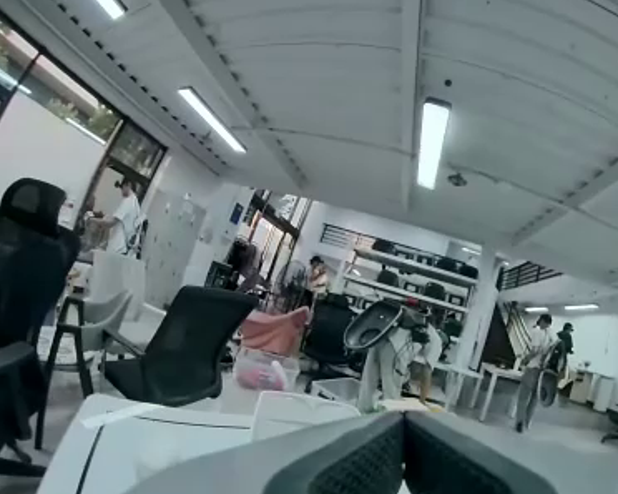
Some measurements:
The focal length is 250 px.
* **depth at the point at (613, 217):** 1.43 m
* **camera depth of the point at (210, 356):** 1.25 m
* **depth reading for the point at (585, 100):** 0.95 m
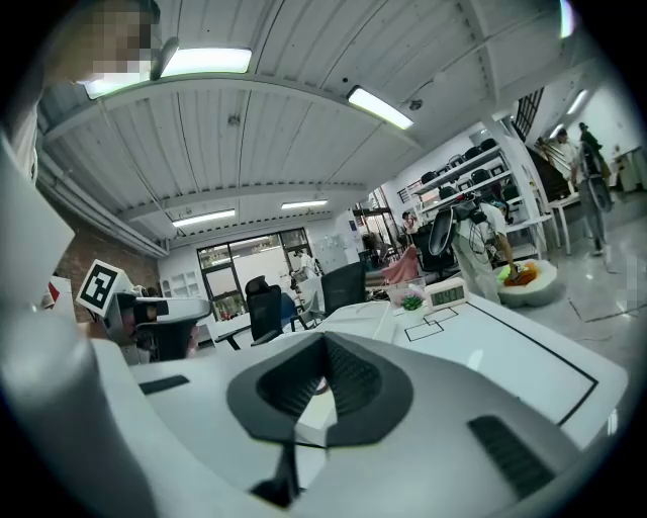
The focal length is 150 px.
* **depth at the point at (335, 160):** 2.65 m
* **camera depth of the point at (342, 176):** 3.31 m
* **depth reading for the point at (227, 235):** 3.98 m
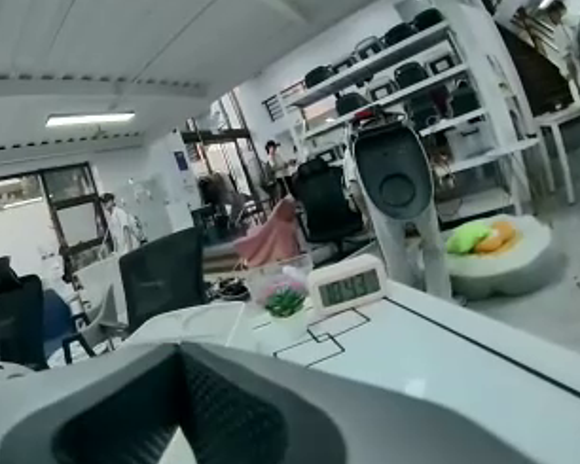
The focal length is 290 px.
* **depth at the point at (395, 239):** 1.68 m
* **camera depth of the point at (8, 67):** 1.42 m
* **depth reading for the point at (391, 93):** 2.84 m
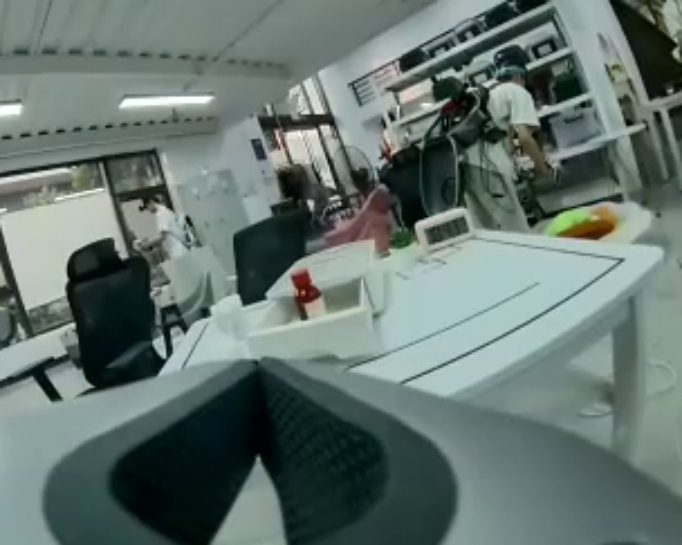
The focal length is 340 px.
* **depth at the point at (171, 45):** 2.48 m
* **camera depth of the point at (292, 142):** 4.71 m
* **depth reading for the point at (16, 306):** 2.98 m
